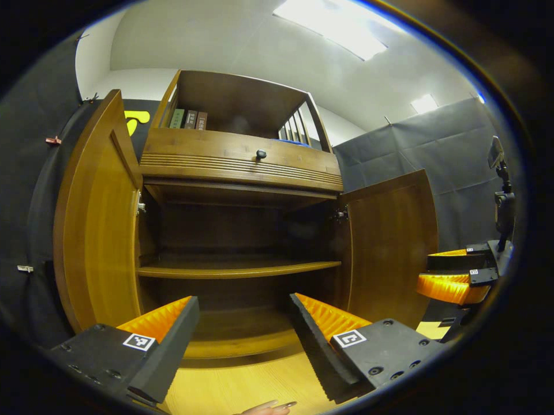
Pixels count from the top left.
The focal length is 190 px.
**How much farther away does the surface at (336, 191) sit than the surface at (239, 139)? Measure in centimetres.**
approx. 10.6 centimeters

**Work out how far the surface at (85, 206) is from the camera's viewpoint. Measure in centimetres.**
approx. 8.7 centimeters

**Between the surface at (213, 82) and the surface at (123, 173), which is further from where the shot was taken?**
the surface at (213, 82)

